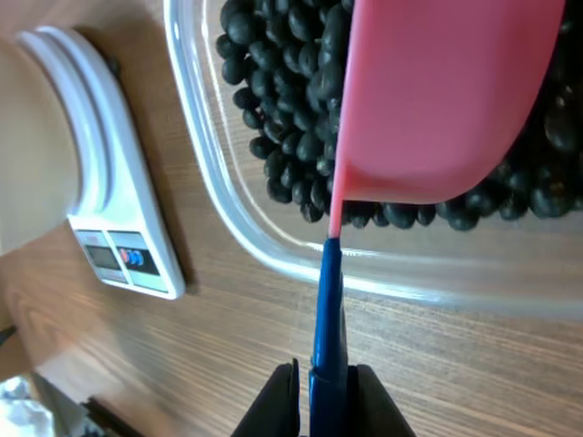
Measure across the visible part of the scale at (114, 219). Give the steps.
Actual size: about 21.5 cm
Edge pixels: (53, 27), (139, 292)
Apparent size = sqrt((139 - 53)^2 + (292 - 27)^2) = 279 px
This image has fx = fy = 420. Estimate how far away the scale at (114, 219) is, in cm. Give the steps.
Distance from the camera = focal length * actual size / apparent size = 420 * 21.5 / 279 = 32.4 cm
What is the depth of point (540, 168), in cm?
10.7
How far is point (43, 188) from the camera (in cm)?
27.7
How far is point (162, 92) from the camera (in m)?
0.279
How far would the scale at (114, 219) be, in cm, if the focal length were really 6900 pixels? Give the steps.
Distance from the camera = focal length * actual size / apparent size = 6900 * 21.5 / 279 = 531.7 cm
